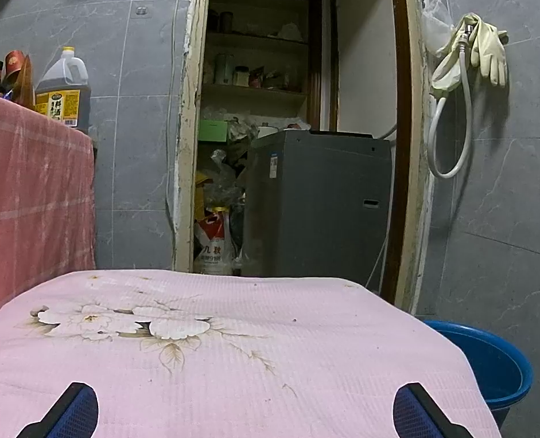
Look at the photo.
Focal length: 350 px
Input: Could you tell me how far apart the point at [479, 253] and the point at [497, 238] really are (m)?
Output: distance from the point at [479, 253] to the point at [497, 238] is roughly 0.084 m
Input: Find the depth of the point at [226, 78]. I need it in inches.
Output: The distance between the lens and the point at [226, 78] is 83.3 in.
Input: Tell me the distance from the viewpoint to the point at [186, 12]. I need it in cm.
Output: The point at [186, 12] lies at roughly 82.5 cm from the camera.
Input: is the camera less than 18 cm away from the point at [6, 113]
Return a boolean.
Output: False
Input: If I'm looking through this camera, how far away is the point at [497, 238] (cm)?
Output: Looking through the camera, the point at [497, 238] is about 85.1 cm away.
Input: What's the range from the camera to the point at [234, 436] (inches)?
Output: Seen from the camera, the point at [234, 436] lies at a depth of 6.0 in.
